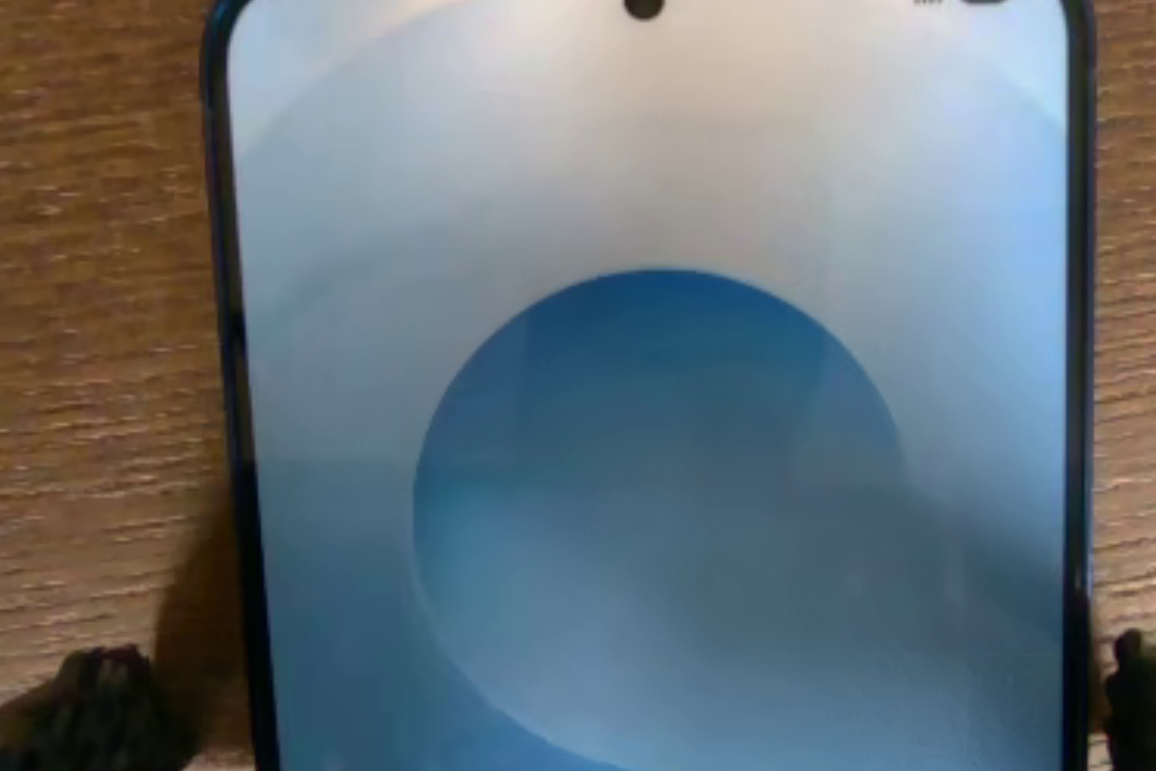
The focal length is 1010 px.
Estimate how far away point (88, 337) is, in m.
0.097
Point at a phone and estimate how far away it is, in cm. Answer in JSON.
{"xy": [651, 188], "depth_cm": 8.7}
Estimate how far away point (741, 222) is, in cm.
8.8
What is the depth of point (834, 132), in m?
0.087
